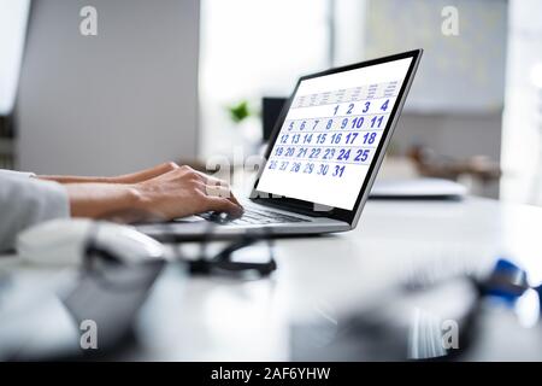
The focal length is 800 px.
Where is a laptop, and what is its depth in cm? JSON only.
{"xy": [318, 153], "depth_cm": 96.8}
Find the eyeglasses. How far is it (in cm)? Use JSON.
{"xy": [229, 252], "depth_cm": 72.5}
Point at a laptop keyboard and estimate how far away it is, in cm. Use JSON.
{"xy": [252, 217], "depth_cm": 92.5}
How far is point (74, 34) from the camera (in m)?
1.239
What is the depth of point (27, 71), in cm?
121.0
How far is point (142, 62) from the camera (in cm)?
129.5
